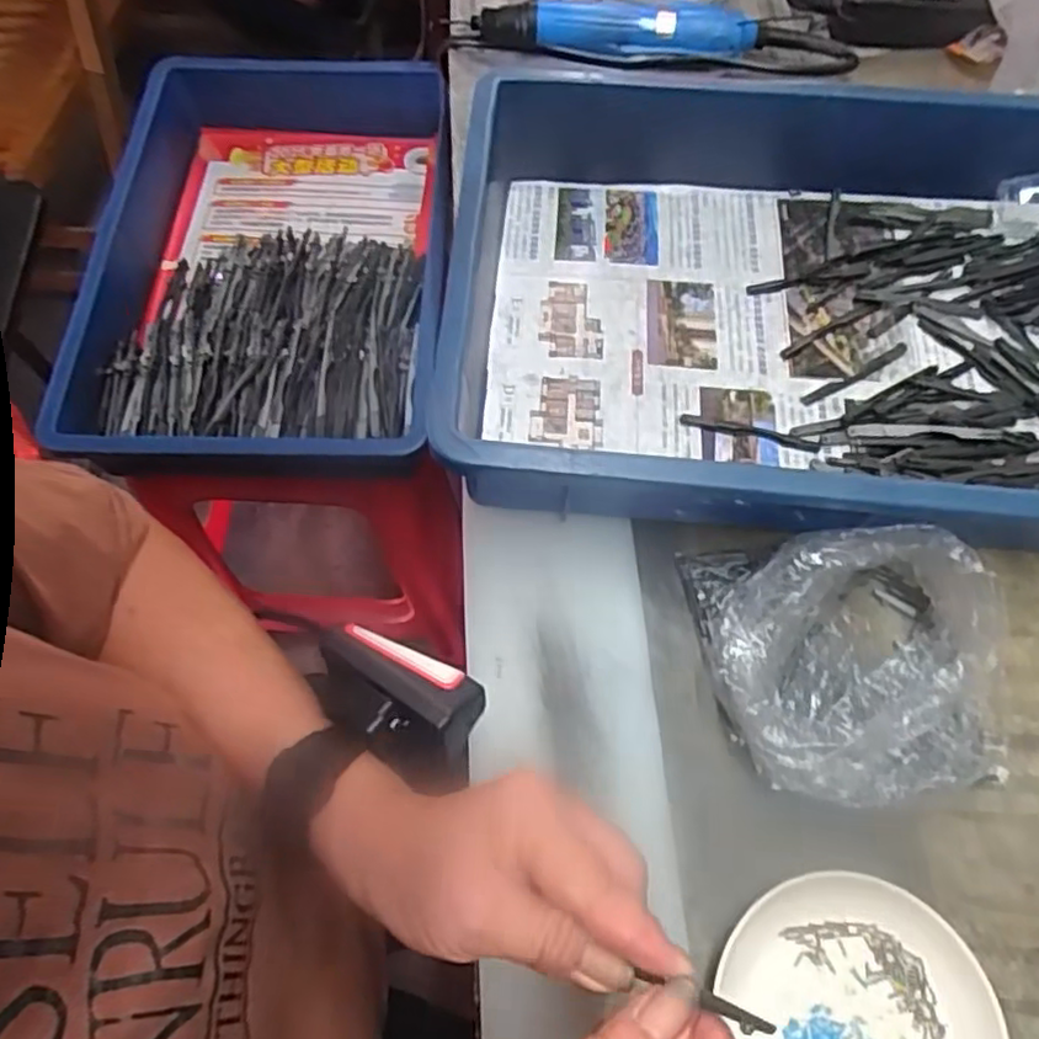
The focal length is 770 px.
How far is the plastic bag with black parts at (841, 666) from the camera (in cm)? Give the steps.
Edges: (698, 632), (1005, 634)
True span ≈ 14.9 cm
Span in the image = √((1005 − 698)² + (634 − 632)²) = 307 px
Distance = focal length × true span ÷ span in the image = 770 × 14.9 ÷ 307 = 37.4 cm
